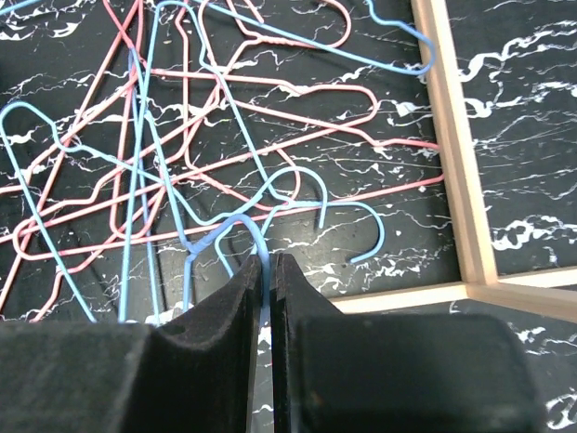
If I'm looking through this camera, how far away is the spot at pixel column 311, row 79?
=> Approx. 14.1 inches
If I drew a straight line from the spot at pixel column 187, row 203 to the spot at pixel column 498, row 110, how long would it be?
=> Approx. 12.4 inches
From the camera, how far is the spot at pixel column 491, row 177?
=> Approx. 13.8 inches
